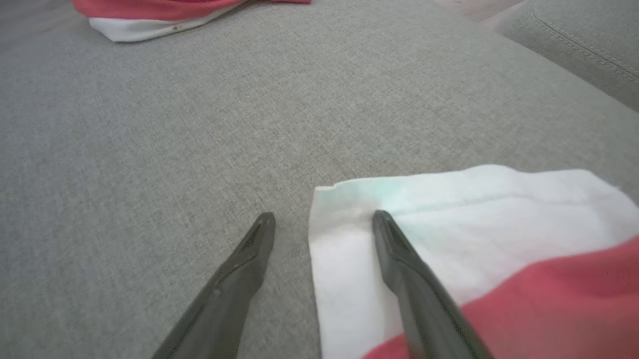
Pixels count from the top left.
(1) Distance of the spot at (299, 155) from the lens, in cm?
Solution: Roughly 11.6 cm.
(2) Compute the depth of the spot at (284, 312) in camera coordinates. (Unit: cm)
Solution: Roughly 8.3 cm.
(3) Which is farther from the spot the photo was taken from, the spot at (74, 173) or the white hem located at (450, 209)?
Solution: The spot at (74, 173).
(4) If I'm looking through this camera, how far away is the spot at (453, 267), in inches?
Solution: Roughly 3.5 in.
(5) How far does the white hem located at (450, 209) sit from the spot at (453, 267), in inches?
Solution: Roughly 0.9 in.
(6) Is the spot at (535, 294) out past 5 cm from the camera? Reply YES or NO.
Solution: YES.
